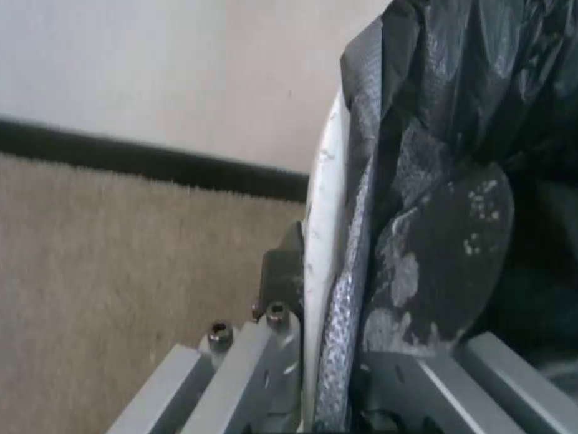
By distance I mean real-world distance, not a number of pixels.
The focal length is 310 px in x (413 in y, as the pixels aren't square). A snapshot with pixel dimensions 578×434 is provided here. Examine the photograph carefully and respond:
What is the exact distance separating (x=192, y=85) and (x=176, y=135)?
0.08m

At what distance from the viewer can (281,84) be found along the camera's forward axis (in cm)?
43.4

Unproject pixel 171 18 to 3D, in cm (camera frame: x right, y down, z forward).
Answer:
(-14.4, -18.2, 36.7)

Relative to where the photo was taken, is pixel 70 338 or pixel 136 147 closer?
pixel 70 338

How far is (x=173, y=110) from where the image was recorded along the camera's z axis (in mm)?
444

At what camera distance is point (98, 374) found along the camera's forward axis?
359 mm

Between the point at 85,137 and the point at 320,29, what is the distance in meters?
0.37

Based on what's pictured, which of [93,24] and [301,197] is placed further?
[301,197]

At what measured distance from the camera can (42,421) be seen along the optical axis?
1.059 ft

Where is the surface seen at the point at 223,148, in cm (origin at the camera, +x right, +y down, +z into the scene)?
(-10.7, -8.4, 49.5)

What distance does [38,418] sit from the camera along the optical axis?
1.060 feet

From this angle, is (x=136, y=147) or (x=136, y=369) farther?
(x=136, y=147)

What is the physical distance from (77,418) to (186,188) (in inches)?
11.07

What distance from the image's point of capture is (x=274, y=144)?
0.50 m

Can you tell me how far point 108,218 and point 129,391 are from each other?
198 millimetres

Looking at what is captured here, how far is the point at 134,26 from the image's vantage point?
0.37 m

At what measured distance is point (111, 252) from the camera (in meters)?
0.43
